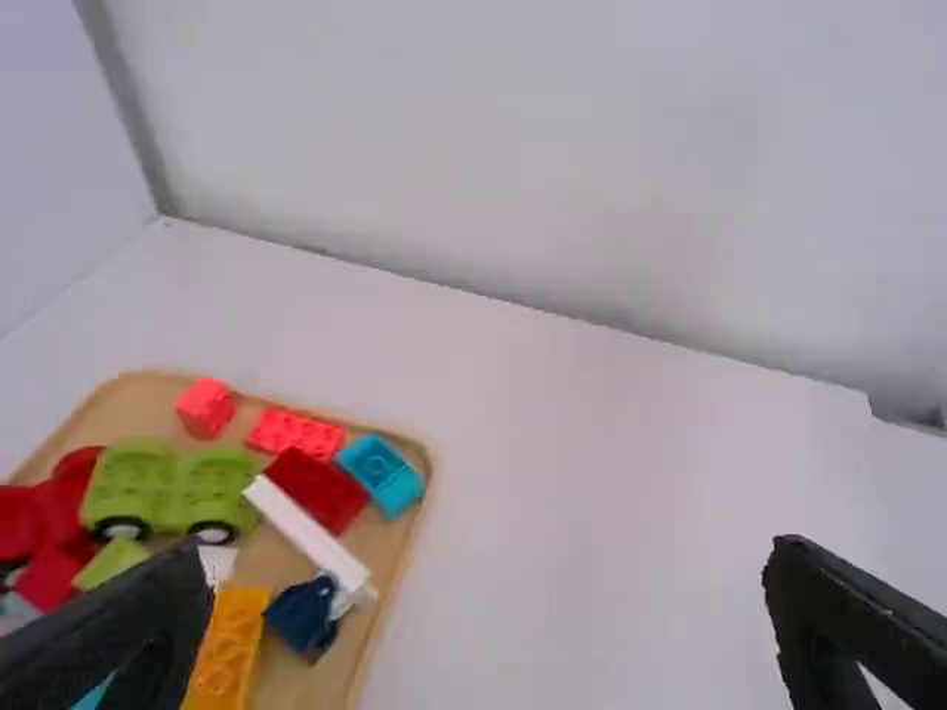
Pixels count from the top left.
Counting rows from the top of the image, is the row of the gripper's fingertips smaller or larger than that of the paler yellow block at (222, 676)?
Smaller
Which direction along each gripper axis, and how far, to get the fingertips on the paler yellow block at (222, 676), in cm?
left 13.7 / down 20.6 / forward 12.5
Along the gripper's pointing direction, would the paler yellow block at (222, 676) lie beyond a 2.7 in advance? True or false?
True
